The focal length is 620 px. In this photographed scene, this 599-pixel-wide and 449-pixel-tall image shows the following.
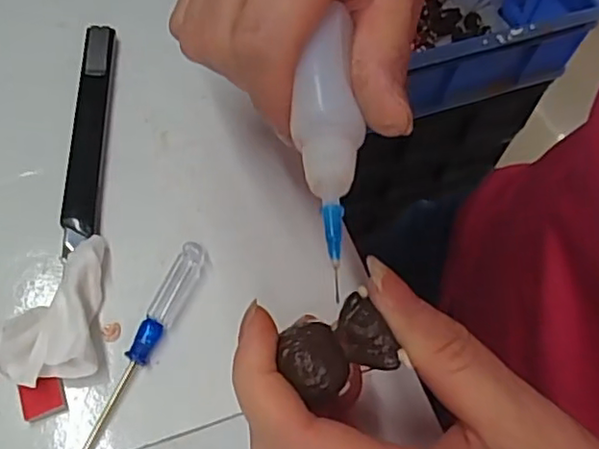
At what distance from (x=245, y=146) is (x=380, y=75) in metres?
0.114

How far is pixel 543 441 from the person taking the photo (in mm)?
177

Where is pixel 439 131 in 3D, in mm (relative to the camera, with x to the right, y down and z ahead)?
(200, -133, 899)

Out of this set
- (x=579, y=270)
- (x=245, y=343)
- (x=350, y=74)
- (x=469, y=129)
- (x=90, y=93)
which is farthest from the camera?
(x=469, y=129)

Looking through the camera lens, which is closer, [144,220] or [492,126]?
[144,220]

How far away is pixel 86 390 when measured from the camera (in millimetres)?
236

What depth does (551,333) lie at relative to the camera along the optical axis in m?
0.276

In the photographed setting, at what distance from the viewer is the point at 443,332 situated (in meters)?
0.184

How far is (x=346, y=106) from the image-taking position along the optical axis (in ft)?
0.654

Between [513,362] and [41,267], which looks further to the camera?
[513,362]

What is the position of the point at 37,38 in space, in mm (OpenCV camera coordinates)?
(-138, -98, 319)

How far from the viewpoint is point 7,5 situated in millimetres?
331

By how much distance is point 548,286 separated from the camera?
0.907 ft

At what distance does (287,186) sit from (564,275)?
0.404 feet

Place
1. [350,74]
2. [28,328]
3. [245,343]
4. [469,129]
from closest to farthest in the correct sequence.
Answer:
1. [245,343]
2. [350,74]
3. [28,328]
4. [469,129]

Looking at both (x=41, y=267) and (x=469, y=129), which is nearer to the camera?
(x=41, y=267)

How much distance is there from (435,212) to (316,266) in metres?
0.240

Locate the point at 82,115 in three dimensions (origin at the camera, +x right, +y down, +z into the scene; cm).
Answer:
(-10.4, -5.2, 29.2)

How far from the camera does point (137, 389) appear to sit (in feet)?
0.778

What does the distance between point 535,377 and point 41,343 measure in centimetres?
21.8

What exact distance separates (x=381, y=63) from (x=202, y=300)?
0.124 m

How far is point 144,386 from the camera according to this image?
0.782 ft

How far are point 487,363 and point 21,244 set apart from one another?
0.193m
